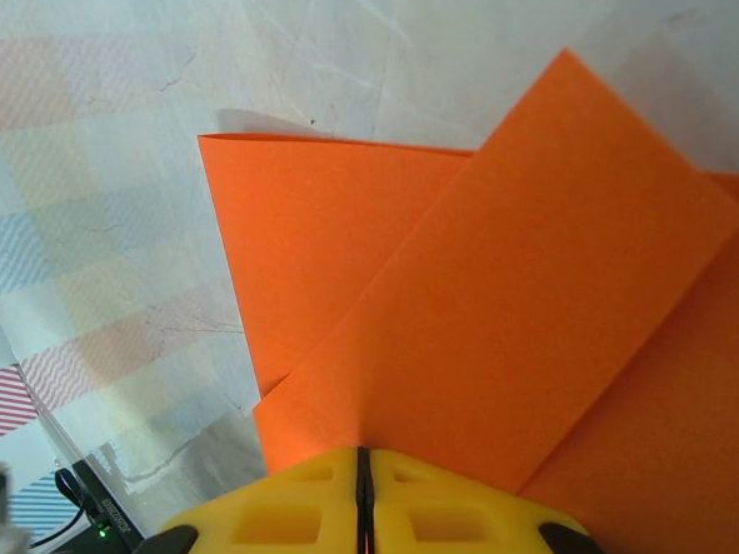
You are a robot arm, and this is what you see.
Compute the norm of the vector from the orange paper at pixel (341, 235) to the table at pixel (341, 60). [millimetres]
24 millimetres

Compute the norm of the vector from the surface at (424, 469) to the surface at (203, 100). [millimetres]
74 millimetres

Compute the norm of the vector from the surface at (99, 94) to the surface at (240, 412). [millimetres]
88 millimetres

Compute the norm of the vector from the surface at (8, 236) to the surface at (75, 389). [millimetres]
107 millimetres

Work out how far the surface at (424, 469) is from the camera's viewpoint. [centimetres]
7.7 centimetres

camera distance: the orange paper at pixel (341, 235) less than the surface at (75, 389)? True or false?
true

